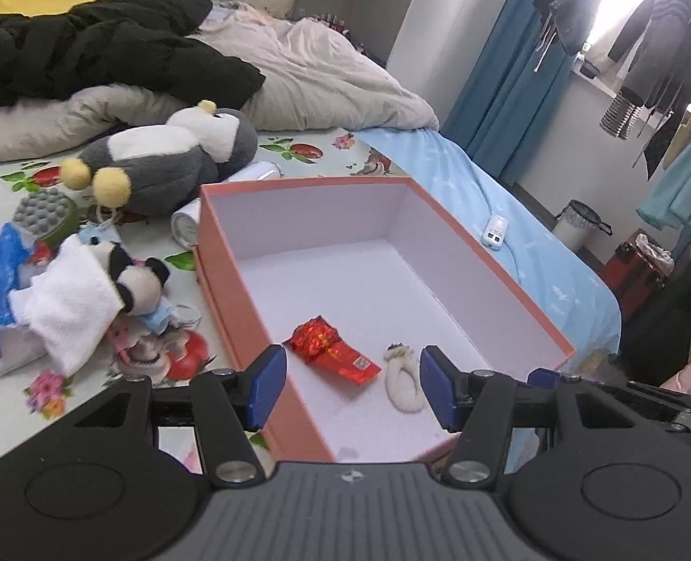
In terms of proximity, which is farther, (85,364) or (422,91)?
(422,91)

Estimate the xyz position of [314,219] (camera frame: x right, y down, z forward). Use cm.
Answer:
(-4.3, -8.3, 53.0)

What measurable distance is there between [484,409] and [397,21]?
2217 millimetres

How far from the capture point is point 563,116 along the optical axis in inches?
80.82

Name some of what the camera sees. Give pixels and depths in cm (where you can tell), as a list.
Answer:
- orange box (229, 269): 35.2 cm
- red pouch (332, 348): 44.2 cm
- grey penguin plush (160, 163): 44.2 cm
- white cloth (67, 308): 31.9 cm
- grey bumpy brush (41, 211): 39.2 cm
- white fluffy ring (403, 380)

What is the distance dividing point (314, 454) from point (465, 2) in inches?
95.08

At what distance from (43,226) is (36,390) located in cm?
20.8

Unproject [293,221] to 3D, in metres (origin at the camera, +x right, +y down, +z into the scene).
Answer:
(-0.069, -0.077, 0.516)

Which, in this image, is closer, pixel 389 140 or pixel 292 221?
pixel 292 221

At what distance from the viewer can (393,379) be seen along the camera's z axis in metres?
0.435

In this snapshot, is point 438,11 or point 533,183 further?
point 533,183

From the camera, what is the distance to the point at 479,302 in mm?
501

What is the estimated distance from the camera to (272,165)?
0.607m

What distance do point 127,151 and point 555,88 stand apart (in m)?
2.368

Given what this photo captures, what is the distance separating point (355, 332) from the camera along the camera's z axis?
19.08 inches

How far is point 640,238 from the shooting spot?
1442 millimetres

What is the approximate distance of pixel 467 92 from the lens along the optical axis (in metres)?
2.357

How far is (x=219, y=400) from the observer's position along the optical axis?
8.7cm
